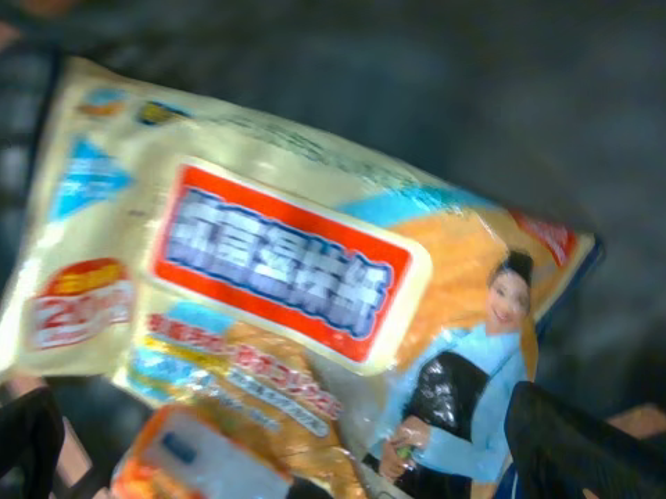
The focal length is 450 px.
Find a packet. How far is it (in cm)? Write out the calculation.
Pixel: (212, 209)
Edge pixels: (28, 226), (533, 374)
Span in pixels = √((533 - 28)² + (374 - 226)²) = 526 px
Real span ≈ 17.5 cm
Distance from the camera = focal length · real span / span in pixels = 450 · 17.5 / 526 = 15.0 cm
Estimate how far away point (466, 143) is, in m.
0.177
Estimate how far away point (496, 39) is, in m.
0.171
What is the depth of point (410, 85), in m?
0.176
